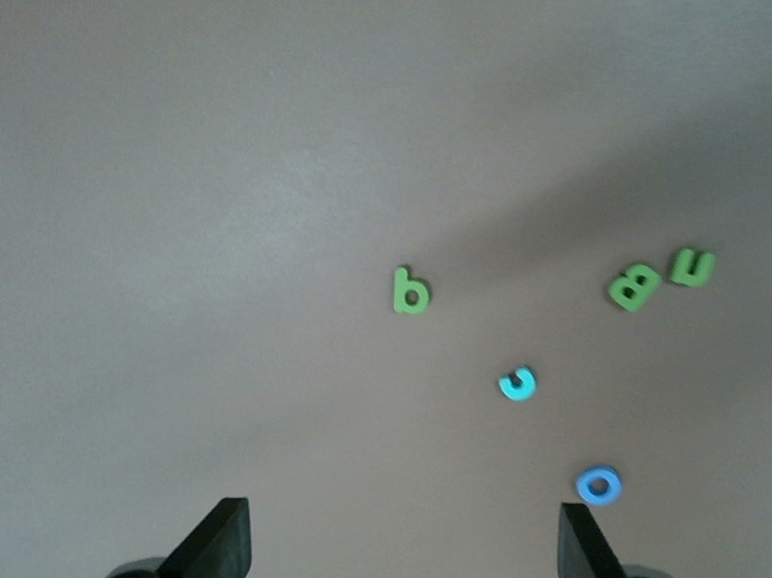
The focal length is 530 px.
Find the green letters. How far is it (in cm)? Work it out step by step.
Pixel: (411, 291)
Edges: (393, 289), (430, 289)
Span in the image = 430 − 393 = 37 px
Real span ≈ 2.6 cm
Depth = focal length × real span ÷ span in the image = 530 × 2.6 ÷ 37 = 37.2 cm
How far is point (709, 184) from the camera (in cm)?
34.8
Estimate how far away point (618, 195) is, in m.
0.352
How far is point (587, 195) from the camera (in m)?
0.353
